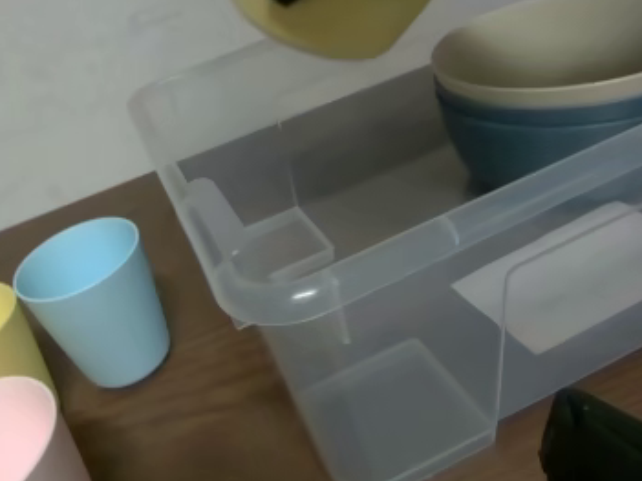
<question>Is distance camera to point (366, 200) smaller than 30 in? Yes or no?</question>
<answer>yes</answer>
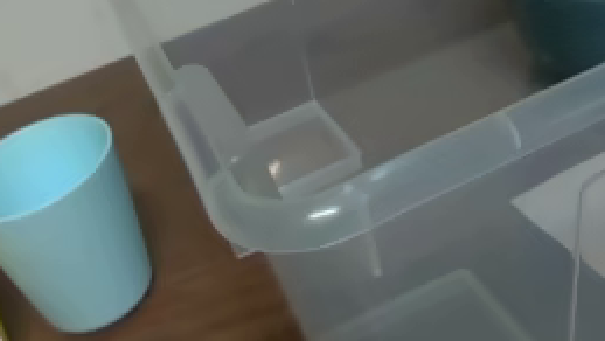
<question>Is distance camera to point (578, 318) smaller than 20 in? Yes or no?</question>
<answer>yes</answer>
